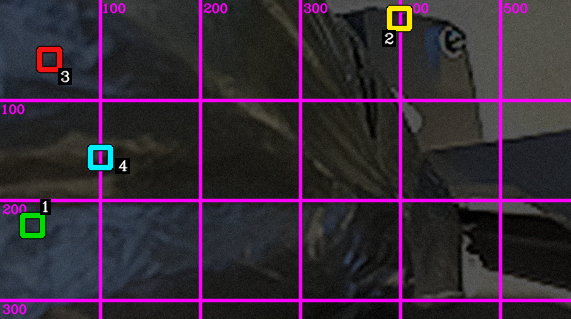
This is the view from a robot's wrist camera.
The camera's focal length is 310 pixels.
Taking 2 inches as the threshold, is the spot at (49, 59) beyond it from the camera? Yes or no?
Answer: yes
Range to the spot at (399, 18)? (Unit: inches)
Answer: I'd say 21.1 inches.
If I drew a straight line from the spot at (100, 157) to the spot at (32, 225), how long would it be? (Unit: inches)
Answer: Roughly 1.0 inches in a straight line.
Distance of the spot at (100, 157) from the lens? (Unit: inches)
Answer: About 4.0 inches from the camera.
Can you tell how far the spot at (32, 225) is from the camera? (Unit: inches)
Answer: Maybe 3.5 inches.
